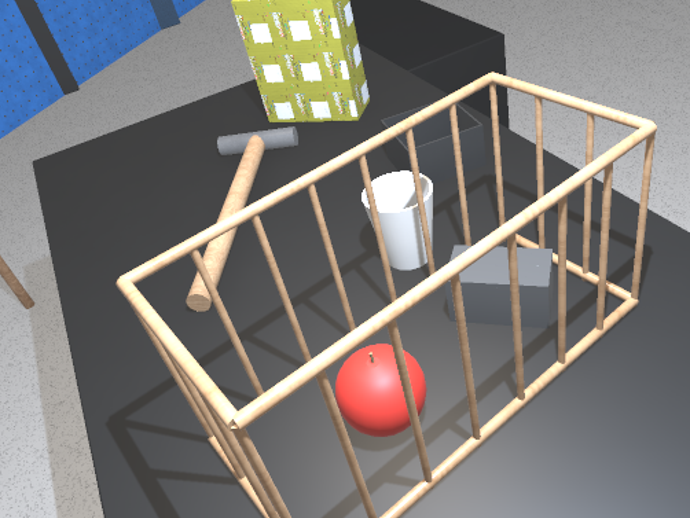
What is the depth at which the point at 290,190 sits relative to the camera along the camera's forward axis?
0.477m

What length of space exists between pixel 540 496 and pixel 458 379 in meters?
0.122

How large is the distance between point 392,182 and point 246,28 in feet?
1.254

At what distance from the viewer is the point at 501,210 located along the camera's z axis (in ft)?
2.119

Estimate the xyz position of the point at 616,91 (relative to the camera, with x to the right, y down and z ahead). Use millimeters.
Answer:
(954, -590, 2169)

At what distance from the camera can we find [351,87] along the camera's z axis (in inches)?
35.56

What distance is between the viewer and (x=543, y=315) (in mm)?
551

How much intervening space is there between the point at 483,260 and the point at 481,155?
24.0cm

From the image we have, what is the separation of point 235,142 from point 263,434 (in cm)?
49.2

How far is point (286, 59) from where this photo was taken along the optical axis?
2.972 ft

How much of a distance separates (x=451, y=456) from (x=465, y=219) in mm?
237

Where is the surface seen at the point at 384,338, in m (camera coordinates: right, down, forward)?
(0.037, 0.074, 0.595)

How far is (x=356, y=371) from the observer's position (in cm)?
48.6

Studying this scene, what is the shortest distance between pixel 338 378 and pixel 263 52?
22.55 inches

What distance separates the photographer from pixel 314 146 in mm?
904

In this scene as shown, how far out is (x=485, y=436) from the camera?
48.3cm

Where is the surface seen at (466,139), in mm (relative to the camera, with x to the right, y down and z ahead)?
(145, -142, 749)

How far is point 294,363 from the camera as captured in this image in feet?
1.955
